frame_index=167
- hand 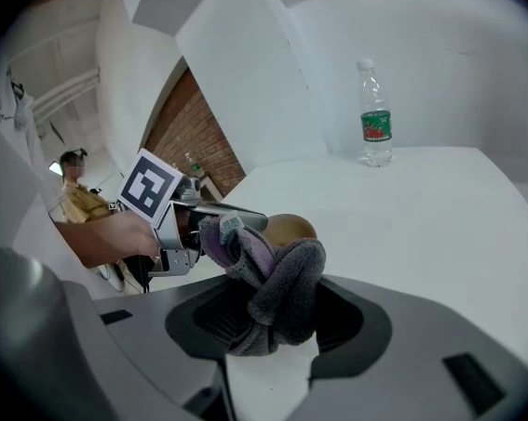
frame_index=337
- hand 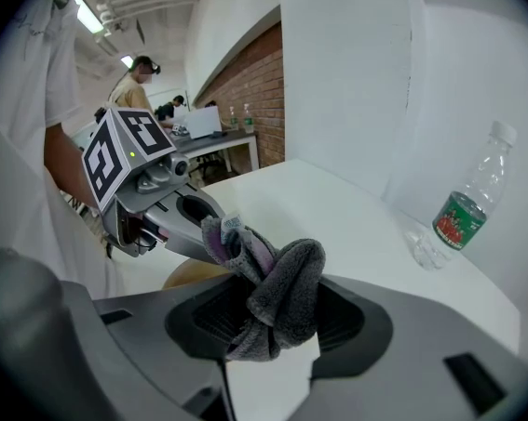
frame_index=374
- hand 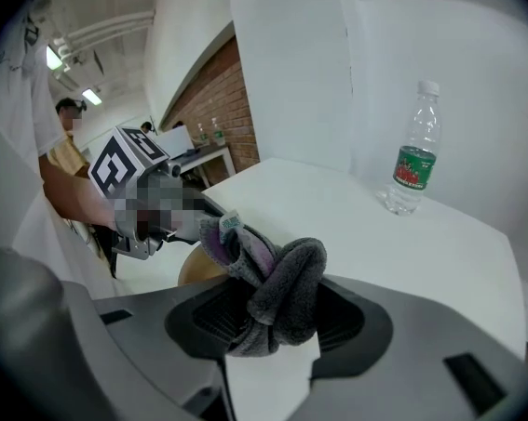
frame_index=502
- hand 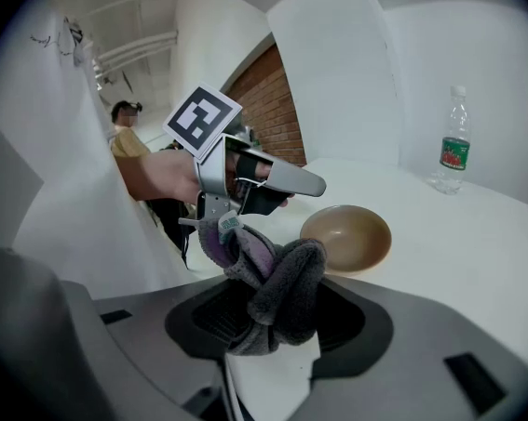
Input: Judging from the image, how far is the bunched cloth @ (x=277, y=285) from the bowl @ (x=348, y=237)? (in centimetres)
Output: 15.9
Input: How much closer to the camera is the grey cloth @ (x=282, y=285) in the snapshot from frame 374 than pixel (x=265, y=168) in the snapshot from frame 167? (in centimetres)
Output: 45.2
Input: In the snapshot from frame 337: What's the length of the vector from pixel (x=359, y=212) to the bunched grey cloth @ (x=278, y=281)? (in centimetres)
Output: 24.8
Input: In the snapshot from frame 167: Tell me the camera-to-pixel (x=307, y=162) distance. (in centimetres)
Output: 41.9
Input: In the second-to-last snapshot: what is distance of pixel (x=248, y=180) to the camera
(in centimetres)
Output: 41.8
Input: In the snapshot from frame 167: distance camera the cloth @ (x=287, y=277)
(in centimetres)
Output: 8.3
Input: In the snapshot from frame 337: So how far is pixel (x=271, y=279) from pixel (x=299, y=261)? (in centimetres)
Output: 2.2
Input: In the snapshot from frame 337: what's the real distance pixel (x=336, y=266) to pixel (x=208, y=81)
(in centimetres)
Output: 241.0
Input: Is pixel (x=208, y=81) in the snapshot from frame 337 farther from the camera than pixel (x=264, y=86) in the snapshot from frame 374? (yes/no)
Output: yes
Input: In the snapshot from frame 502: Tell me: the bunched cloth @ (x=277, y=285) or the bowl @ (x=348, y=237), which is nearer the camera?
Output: bunched cloth
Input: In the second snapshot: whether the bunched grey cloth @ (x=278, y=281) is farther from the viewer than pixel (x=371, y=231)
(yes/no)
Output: no
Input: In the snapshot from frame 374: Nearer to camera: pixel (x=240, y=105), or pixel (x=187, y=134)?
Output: pixel (x=240, y=105)
